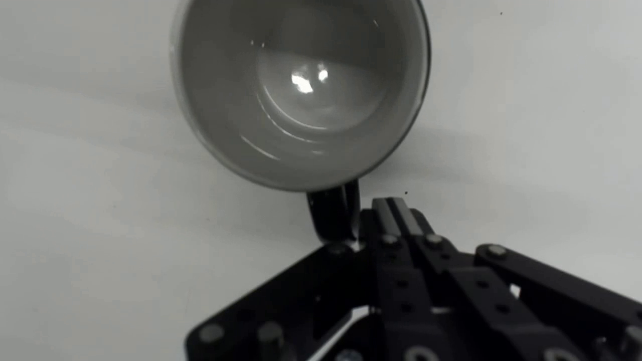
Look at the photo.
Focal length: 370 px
Operator: How far would I have to move to get from the mug near column 300, row 111 to the spot at pixel column 15, row 73 in a straight line in millimetres? Reply in plain English.
Robot: ~190 mm
Operator: Give the 3D distance separating the spot at pixel column 331, row 66 and the spot at pixel column 166, row 211. In millimetres, please. Reply in plain English.
Robot: About 148 mm.
Operator: So how far away from us is the mug near column 300, row 111 in this picture in millimetres? Reply in plain English.
Robot: I'd say 208 mm.
Operator: Which is further into the scene, the spot at pixel column 194, row 164 or the spot at pixel column 331, row 66? Reply in plain English.
Robot: The spot at pixel column 194, row 164 is farther.
Operator: What is the distance between the camera and the spot at pixel column 566, row 260 in millimetres? Reply in plain English.
Robot: Roughly 225 mm from the viewpoint.
Operator: What's the 3D distance the spot at pixel column 318, row 295 to the spot at pixel column 194, row 164 in millimetres? Reply in plain English.
Robot: They're about 164 mm apart.
Operator: Is the spot at pixel column 166, row 211 nearer than 440 mm to the camera or not? Yes or no?
Robot: yes
Operator: Next, the distance between the spot at pixel column 576, row 219 and the spot at pixel column 566, row 260. In millimetres, please. Reply in plain English.
Robot: About 27 mm apart.
